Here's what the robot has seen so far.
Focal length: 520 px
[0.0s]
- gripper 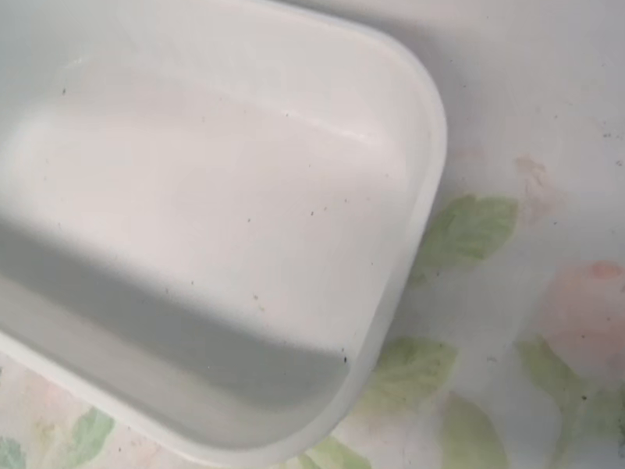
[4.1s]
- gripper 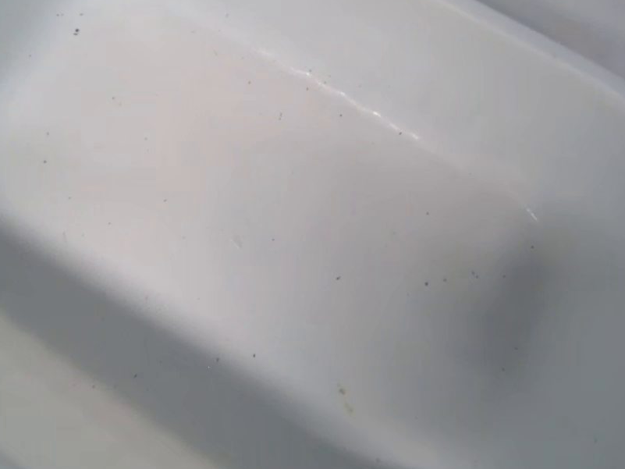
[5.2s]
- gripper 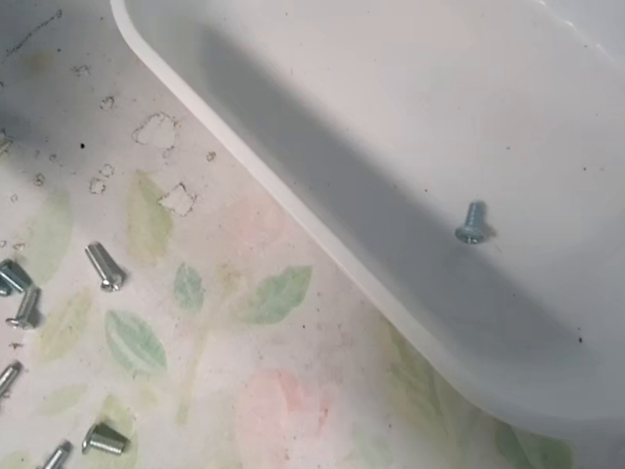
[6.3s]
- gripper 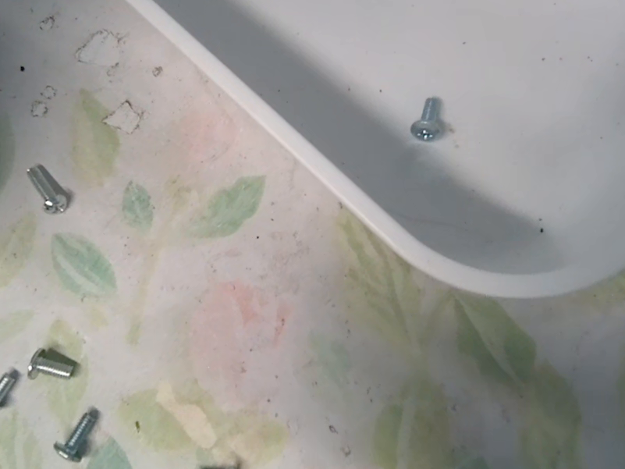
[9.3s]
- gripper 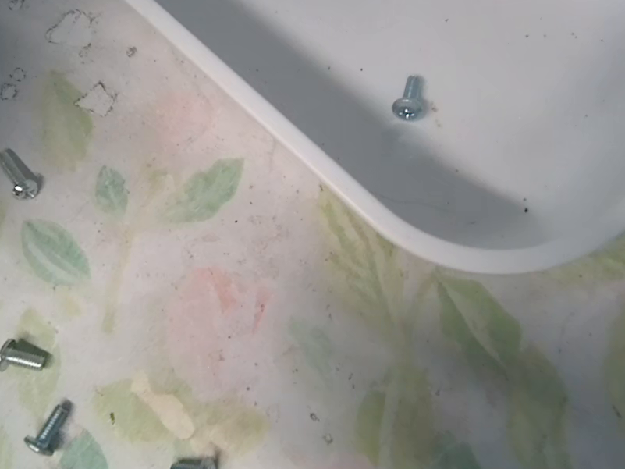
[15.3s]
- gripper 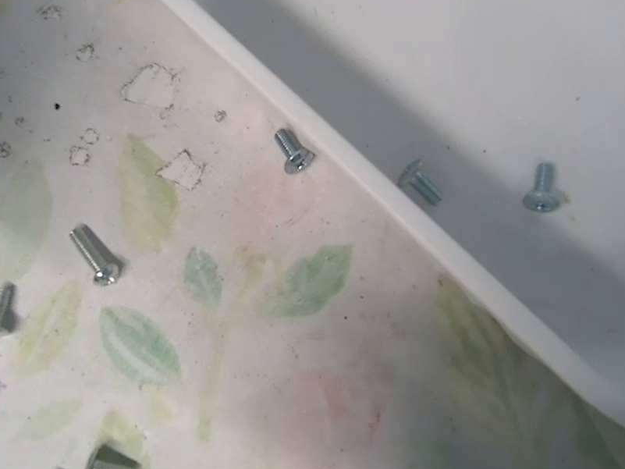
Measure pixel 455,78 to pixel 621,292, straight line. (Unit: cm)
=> 9.2 cm
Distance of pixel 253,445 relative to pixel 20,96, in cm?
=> 15.8 cm
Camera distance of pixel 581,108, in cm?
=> 20.2 cm
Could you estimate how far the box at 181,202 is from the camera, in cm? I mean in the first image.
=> 27.5 cm
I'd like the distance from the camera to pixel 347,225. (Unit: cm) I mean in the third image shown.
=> 23.8 cm
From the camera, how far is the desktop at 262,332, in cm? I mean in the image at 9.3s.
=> 20.5 cm
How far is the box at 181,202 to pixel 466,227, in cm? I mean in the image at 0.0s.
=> 14.3 cm
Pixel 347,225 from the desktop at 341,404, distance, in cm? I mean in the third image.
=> 7.1 cm
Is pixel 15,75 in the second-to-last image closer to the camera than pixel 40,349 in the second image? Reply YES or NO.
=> NO
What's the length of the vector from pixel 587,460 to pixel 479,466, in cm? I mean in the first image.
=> 4.1 cm
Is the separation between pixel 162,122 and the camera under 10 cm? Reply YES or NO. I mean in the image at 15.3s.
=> NO
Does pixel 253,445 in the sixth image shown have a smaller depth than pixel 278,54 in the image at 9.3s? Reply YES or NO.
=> YES
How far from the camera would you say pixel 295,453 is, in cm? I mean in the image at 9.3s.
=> 19.7 cm
